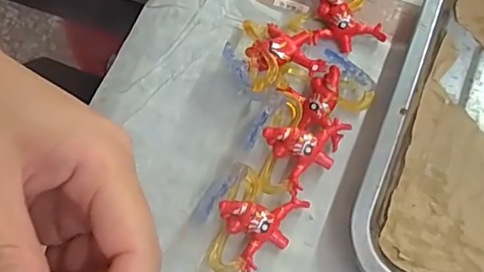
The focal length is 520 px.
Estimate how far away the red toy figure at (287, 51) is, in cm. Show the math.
Edge pixels: (244, 30), (320, 29)
True size ≈ 4.6 cm
Apparent size = √((320 - 244)² + (30 - 29)²) = 76 px
Distance = focal length · true size / apparent size = 520 · 4.6 / 76 = 31.5 cm
